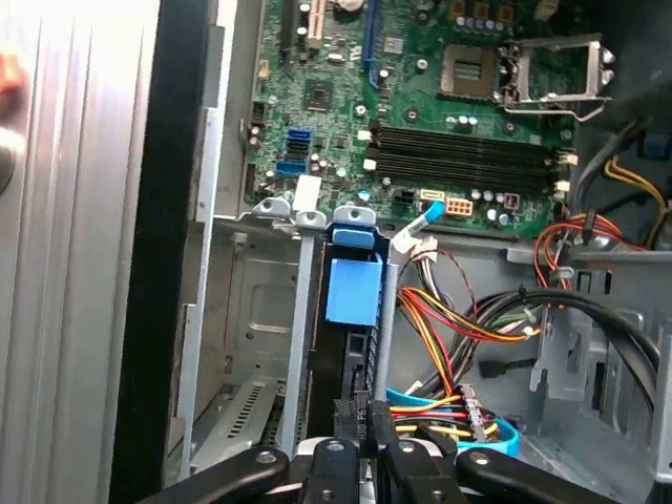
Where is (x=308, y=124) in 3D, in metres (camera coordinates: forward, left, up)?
(0.310, 0.021, 0.100)

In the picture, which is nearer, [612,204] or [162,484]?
[162,484]

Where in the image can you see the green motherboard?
[441, 117]

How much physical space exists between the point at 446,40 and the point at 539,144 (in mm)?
105

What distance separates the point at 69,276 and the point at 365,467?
0.994ft

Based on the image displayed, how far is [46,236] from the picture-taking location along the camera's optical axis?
0.326 meters

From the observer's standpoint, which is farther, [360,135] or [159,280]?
[360,135]

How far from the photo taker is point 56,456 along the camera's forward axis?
32.7 centimetres

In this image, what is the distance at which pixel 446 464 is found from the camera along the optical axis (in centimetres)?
10.8

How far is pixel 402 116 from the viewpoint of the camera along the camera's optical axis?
31.1cm

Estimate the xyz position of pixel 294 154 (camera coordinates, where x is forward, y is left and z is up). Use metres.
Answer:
(0.309, 0.031, 0.076)

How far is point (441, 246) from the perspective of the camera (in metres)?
0.324

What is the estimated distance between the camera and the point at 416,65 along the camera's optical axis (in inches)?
12.21

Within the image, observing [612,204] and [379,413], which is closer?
[379,413]

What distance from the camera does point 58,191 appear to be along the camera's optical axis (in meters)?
0.326

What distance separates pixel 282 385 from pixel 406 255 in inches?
5.37

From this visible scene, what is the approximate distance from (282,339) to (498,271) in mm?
177

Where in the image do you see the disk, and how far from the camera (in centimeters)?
(353, 357), 17.6 centimeters

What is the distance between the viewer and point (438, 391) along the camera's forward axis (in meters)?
0.260
